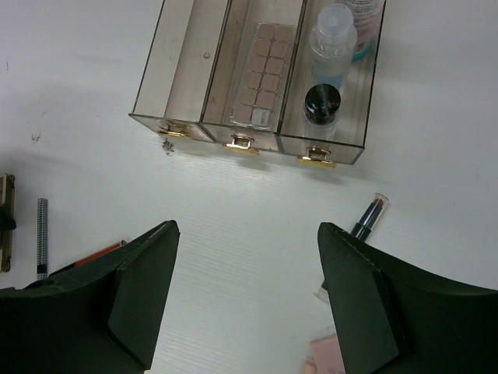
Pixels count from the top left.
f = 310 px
Input: Is the bottle near (332, 38) to the right of the box near (226, 82) or to the left of it, in the image? Answer in JSON.
Output: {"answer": "right"}
Input: Is the bottle near (332, 38) positioned nearer to the camera than the box near (226, 82), or farther away from it? Answer with closer or farther. Answer in JSON.
Output: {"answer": "closer"}
